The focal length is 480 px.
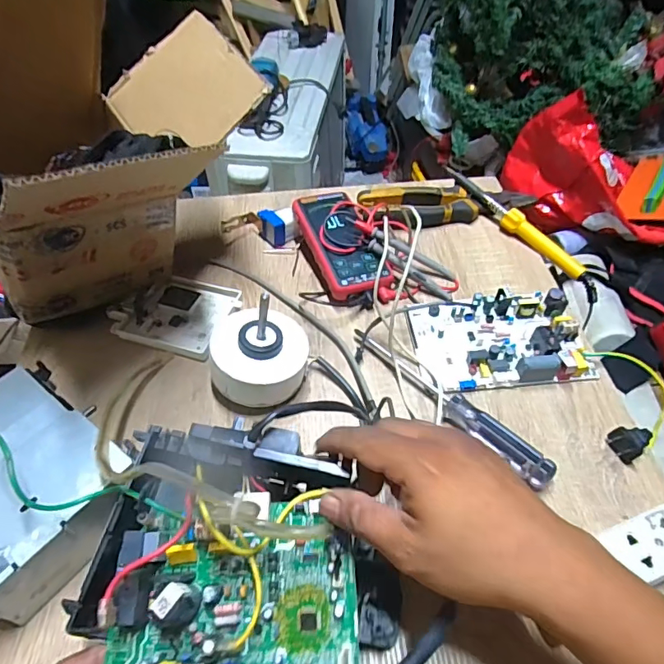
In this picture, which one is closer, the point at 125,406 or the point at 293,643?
the point at 293,643

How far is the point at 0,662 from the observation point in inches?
13.29

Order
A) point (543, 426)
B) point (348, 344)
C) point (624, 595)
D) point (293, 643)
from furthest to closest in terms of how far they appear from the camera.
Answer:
point (348, 344) > point (543, 426) > point (293, 643) > point (624, 595)

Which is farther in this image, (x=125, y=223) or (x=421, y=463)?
(x=125, y=223)

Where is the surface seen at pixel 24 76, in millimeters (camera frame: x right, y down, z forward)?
(-279, -232, 437)

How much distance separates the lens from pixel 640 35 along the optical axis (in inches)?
40.29

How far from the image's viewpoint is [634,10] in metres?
1.038

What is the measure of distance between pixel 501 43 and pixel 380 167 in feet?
2.858

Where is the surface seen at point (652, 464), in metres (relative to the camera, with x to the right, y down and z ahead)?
(0.279, 0.115, 0.419)

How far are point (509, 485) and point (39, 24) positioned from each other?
1.648ft

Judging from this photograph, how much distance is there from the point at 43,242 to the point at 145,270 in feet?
0.408

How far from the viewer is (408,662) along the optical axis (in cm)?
26.2

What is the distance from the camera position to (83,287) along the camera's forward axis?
480 millimetres

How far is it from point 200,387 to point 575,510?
355mm

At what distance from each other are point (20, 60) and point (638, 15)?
3.934 ft

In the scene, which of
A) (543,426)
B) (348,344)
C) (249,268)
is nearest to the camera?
(543,426)

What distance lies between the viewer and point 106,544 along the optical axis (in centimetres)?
31.5

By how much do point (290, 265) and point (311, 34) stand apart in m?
1.133

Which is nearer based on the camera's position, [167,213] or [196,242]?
[167,213]

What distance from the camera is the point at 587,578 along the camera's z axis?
0.240m

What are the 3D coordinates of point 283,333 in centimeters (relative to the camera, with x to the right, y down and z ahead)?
(-4.5, 0.1, 45.4)

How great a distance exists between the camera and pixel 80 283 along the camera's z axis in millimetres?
471

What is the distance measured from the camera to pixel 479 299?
0.524 m
